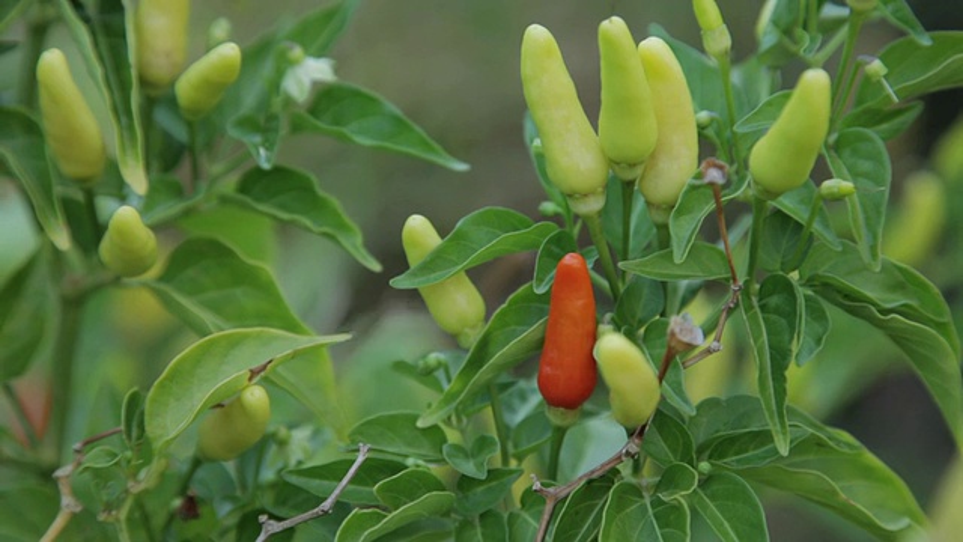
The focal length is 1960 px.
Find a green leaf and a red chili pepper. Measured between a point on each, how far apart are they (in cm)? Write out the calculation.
Green leaf: at (215, 375), depth ≈ 40.5 cm
Red chili pepper: at (569, 337), depth ≈ 39.4 cm
Gap in the image plane ≈ 7.3 cm
Depth gap = 40.5 − 39.4 = 1.1 cm
Distance = √(gap in the image plane² + depth gap²) = √(7.3² + 1.1²) = 7.4 cm
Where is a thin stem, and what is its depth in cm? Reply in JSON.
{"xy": [756, 235], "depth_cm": 39.5}
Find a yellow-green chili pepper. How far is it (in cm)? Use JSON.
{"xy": [670, 131], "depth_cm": 39.4}
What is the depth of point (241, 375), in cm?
40.0
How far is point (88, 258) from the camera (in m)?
0.473
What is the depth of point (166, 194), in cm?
45.9
